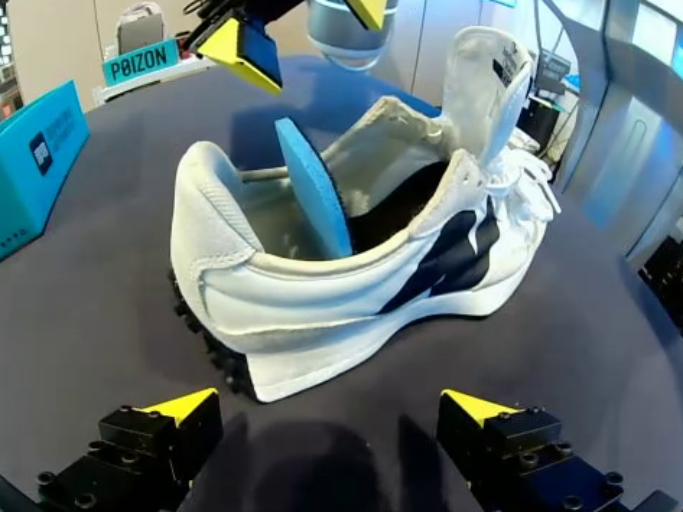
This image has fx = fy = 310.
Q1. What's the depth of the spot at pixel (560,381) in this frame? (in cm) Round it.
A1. 16 cm

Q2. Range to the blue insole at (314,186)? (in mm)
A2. 90 mm

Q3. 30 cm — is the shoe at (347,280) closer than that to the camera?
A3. Yes

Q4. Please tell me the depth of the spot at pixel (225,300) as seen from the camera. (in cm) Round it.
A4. 11 cm

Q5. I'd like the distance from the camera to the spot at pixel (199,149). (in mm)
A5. 91 mm

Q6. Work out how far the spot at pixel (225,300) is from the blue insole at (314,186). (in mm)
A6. 53 mm

